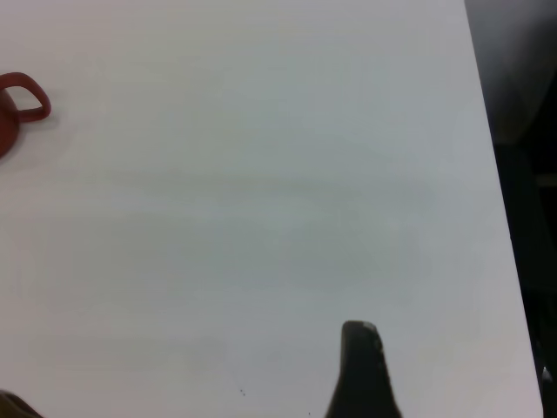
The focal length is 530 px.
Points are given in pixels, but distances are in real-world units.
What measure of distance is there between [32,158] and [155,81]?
0.511 ft

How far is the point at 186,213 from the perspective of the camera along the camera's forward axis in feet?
1.707

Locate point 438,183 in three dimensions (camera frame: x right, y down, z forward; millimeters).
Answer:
(167, -31, 539)

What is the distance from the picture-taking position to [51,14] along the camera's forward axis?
647mm

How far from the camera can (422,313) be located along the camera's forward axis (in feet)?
1.558

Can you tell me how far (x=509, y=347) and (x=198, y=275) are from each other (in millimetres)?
281

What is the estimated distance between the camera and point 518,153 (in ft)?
2.719

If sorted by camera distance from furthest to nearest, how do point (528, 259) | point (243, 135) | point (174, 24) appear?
point (528, 259), point (174, 24), point (243, 135)

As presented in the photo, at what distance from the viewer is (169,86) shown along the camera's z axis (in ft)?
1.955

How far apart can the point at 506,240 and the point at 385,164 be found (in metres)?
0.138

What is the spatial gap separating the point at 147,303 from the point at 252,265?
3.97 inches

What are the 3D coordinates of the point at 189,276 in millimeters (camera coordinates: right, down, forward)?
(-78, 58, 490)

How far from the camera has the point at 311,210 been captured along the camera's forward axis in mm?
524

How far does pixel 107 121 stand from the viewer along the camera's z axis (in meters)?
0.572

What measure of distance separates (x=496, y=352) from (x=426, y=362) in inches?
2.43

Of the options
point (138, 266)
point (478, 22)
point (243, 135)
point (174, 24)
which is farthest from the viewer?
point (478, 22)

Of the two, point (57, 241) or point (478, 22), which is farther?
point (478, 22)

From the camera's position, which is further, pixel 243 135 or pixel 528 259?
pixel 528 259

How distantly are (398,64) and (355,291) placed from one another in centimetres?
28.3

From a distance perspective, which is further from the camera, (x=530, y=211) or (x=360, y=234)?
(x=530, y=211)

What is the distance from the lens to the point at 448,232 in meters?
0.513

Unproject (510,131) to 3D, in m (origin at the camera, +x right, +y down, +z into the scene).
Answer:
(0.536, -0.187, 1.210)

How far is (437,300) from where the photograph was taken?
0.481 m
